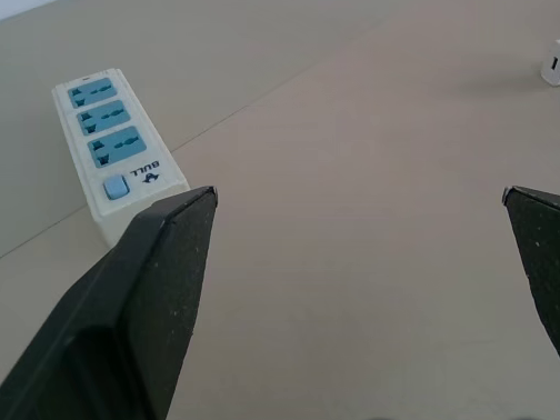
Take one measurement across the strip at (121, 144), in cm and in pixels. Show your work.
Real size ≈ 5.3 cm
Endpoints: (76, 170), (153, 127)
Size in the image = √((153 - 76)² + (170 - 127)²) = 88 px
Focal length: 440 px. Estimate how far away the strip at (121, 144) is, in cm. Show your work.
Depth = focal length × real size / size in the image = 440 × 5.3 / 88 = 26.5 cm
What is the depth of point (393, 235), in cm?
26.4
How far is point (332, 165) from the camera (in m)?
0.311
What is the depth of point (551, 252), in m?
0.084
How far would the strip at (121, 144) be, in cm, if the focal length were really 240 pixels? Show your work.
Depth = focal length × real size / size in the image = 240 × 5.3 / 88 = 14.5 cm
